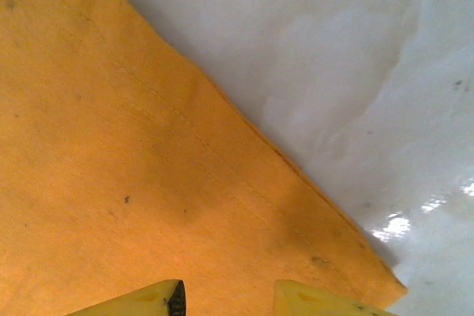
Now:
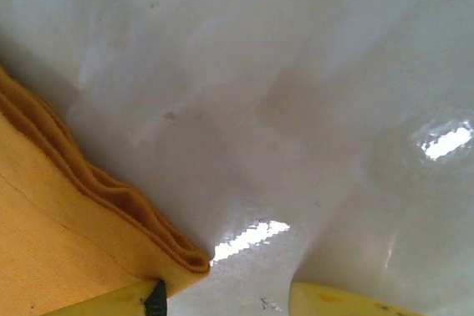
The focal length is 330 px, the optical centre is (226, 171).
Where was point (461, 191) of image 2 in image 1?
out of view
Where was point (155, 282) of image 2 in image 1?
on the gripper
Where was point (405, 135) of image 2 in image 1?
out of view
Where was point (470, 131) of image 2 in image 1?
out of view
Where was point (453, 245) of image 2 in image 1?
out of view
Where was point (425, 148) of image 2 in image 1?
out of view
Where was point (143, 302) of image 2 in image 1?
on the gripper
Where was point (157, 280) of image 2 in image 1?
on the gripper
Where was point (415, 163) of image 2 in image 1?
out of view
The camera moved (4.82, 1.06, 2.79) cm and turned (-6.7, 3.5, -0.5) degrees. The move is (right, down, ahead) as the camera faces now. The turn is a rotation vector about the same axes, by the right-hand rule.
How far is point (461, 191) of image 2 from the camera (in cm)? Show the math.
In image 1: out of view, so can't triangulate
Depth by eye ≈ 6.9 cm
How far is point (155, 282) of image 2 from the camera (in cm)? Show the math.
In image 1: it moves with the camera, so can't triangulate
Depth by eye ≈ 8.7 cm
